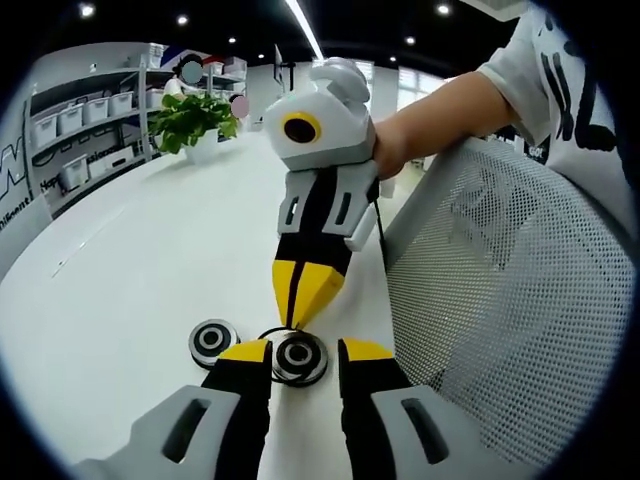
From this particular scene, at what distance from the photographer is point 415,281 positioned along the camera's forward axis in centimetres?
21.7

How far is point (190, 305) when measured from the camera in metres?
0.181

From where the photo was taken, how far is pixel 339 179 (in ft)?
0.524

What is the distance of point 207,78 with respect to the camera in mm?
2281

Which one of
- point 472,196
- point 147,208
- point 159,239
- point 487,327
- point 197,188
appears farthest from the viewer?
point 197,188

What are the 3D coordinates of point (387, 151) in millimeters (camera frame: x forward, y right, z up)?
(180, 68, 87)

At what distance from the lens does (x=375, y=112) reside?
444.2 cm

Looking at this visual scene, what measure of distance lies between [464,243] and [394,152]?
11.4 centimetres

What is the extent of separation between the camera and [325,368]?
136 millimetres

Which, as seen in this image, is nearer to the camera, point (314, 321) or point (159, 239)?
point (314, 321)

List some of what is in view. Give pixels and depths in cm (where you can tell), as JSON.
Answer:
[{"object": "rubber ring", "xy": [273, 330]}, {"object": "metal wheel", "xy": [300, 358], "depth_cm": 13.3}]

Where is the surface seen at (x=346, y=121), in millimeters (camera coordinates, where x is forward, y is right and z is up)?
(123, 20, 81)

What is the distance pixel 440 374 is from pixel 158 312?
0.272 m

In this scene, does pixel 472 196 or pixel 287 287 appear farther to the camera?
pixel 472 196

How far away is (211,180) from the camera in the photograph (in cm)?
49.7

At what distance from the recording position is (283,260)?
0.156 meters

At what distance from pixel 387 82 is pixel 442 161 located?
5621 millimetres

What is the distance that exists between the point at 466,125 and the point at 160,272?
418 millimetres
